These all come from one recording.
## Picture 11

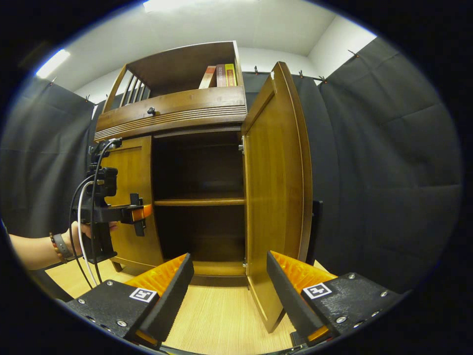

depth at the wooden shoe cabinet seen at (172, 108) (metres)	0.412
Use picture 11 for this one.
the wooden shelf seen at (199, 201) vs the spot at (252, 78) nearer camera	wooden shelf seen at (199, 201)
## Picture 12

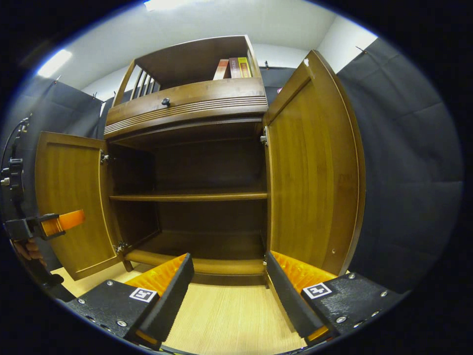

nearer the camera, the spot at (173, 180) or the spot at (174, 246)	spot at (174, 246)
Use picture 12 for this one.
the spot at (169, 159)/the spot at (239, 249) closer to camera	spot at (239, 249)
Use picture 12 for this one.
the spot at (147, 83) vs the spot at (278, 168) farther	spot at (147, 83)
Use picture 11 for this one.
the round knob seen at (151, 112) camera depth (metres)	0.392
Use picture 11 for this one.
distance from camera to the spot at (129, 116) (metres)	0.413
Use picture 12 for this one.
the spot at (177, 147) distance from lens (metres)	0.786
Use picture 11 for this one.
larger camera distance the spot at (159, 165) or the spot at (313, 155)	spot at (313, 155)
